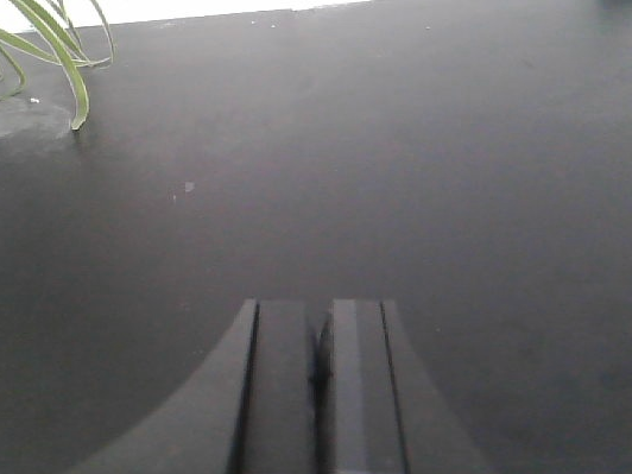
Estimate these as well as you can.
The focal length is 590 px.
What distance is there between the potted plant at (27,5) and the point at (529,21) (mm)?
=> Best guess: 546 mm.
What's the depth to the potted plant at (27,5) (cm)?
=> 53.8 cm.
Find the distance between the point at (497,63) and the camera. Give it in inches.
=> Somewhere near 23.3 in.
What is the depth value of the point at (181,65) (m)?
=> About 0.683 m from the camera.
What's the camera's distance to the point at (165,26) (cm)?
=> About 83.2 cm.
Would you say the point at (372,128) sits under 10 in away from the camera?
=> Nope
